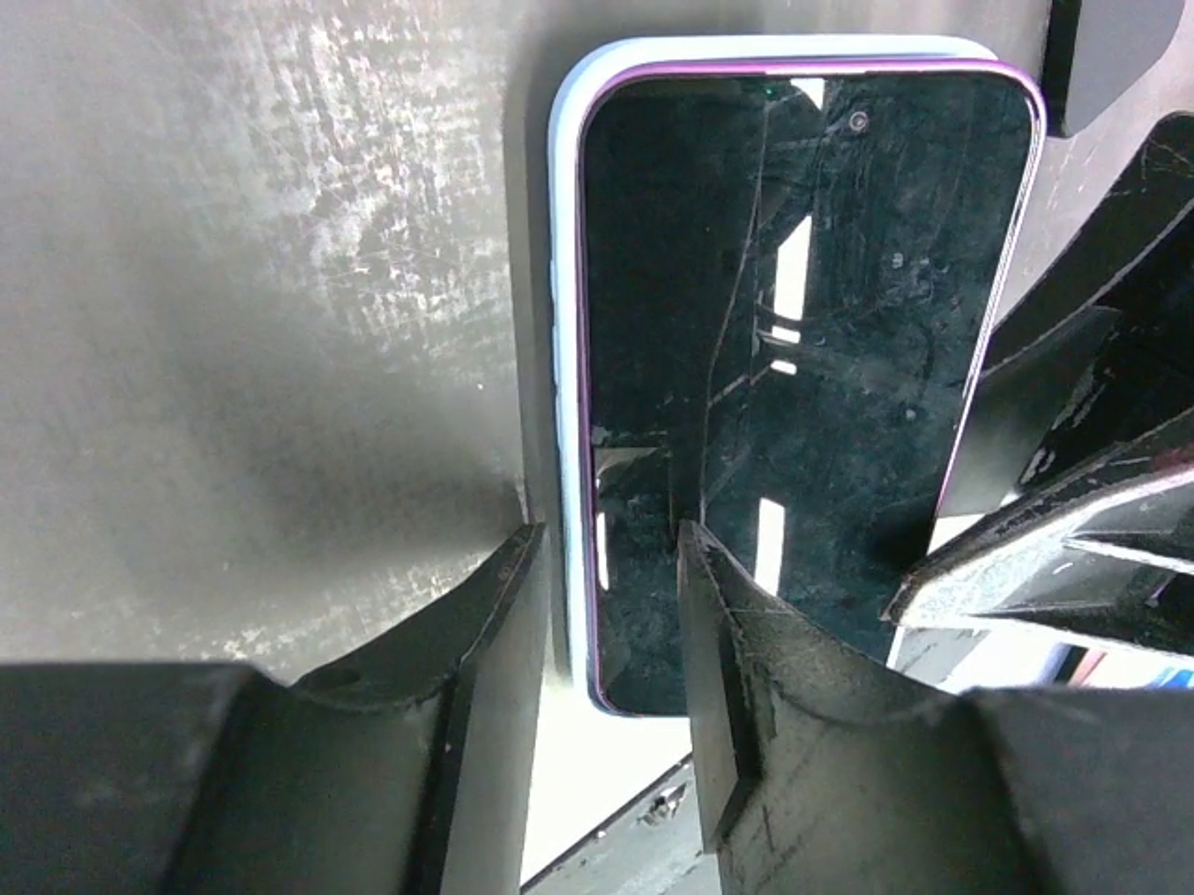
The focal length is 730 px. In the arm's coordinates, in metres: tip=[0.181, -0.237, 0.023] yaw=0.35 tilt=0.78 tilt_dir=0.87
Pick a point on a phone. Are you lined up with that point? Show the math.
Phone: at (786, 213)
Where the gripper would land if lowered vertically: (611, 542)
Error right in the image ≈ 0.024 m
Error up in the image ≈ 0.065 m
Image right, in the arm's axes = (cos(yaw), sin(yaw)) = (cos(0.35), sin(0.35)) = (0.939, 0.343)
Image up, in the arm's axes = (-sin(yaw), cos(yaw)) = (-0.343, 0.939)
Move = error right × image right + error up × image up = 0.024 × (0.939, 0.343) + 0.065 × (-0.343, 0.939) = (0.000, 0.069) m
Goal = tip + move = (0.181, -0.237) + (0.000, 0.069) = (0.181, -0.168) m
Distance to move = √(0.000² + 0.069²) = 0.069 m
Lined up (within 0.02 m)? 0.069 ≥ 0.02, so no
